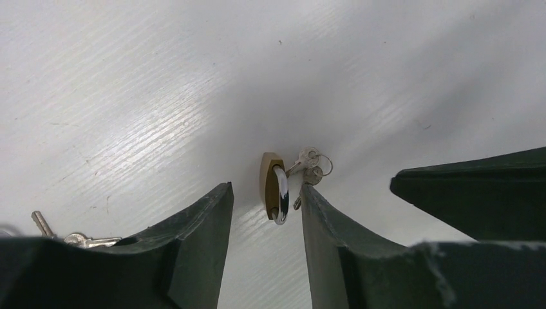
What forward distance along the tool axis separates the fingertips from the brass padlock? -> Along the gripper's pointing direction, the brass padlock lies ahead of the fingertips by 0.6 centimetres.
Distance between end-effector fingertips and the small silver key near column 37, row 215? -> Distance from the claw tips to the small silver key near column 37, row 215 is estimated at 14.1 centimetres.
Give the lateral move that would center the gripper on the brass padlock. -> The TCP must translate sideways to align with the brass padlock, by 0.3 centimetres to the right.
